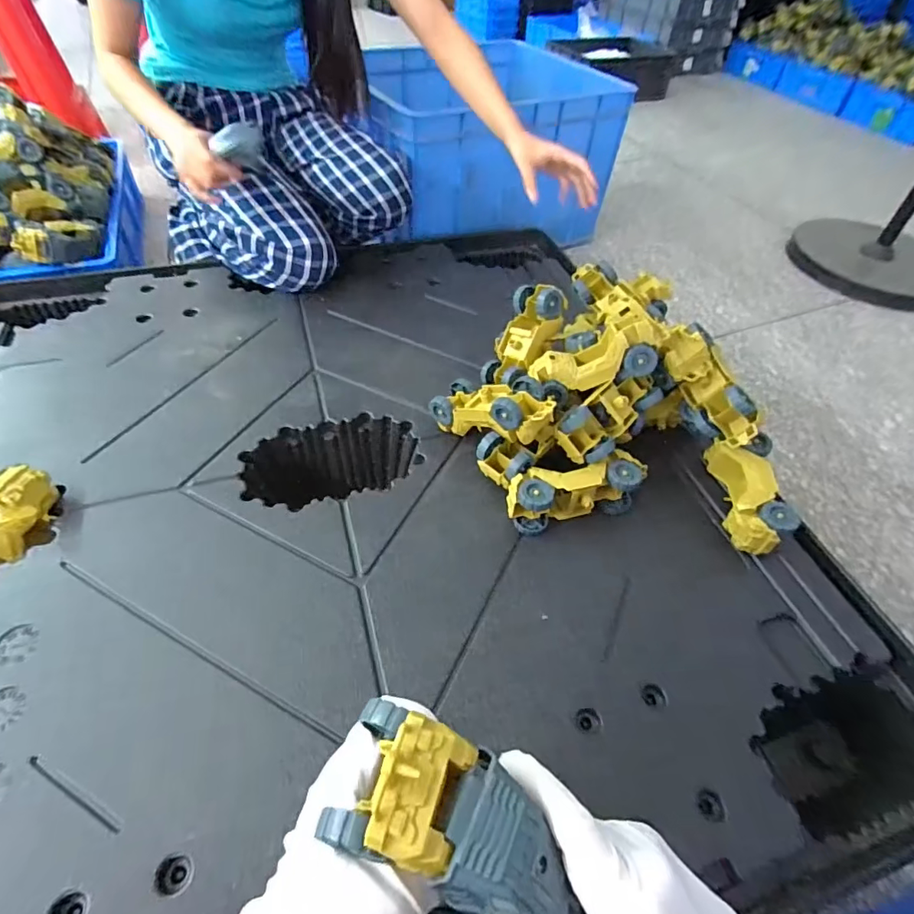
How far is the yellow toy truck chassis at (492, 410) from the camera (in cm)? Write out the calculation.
Edge pixels: (429, 405), (554, 420)
True span: about 16.0 cm
Span in pixels = sqrt((554 - 429)^2 + (420 - 405)^2) = 126 px
Focal length: about 490 px
Distance = focal length * true span / span in pixels = 490 * 16.0 / 126 = 62.2 cm
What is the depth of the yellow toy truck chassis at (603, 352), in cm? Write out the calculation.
Edge pixels: (529, 375), (660, 342)
True span: about 17.0 cm
Span in pixels = sqrt((660 - 529)^2 + (375 - 342)^2) = 135 px
Distance = focal length * true span / span in pixels = 490 * 17.0 / 135 = 61.7 cm
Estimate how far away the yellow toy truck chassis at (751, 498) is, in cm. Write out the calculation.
Edge pixels: (716, 440), (774, 550)
True span: about 15.0 cm
Span in pixels = sqrt((774 - 716)^2 + (550 - 440)^2) = 124 px
Distance = focal length * true span / span in pixels = 490 * 15.0 / 124 = 59.3 cm
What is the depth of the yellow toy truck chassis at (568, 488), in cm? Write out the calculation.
Edge pixels: (507, 508), (647, 470)
True span: about 17.4 cm
Span in pixels = sqrt((647 - 507)^2 + (508 - 470)^2) = 145 px
Distance = focal length * true span / span in pixels = 490 * 17.4 / 145 = 58.8 cm
